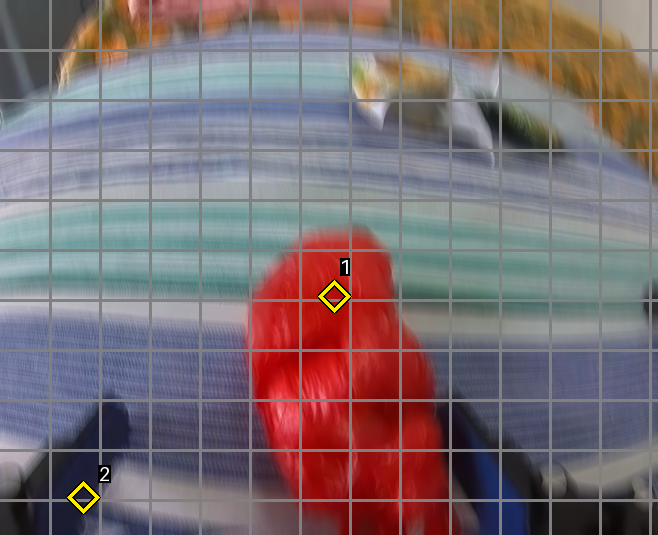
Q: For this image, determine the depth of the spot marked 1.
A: 10.1 cm.
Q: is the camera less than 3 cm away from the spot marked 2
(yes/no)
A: No.
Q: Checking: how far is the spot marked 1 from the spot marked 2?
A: 8.5 cm.
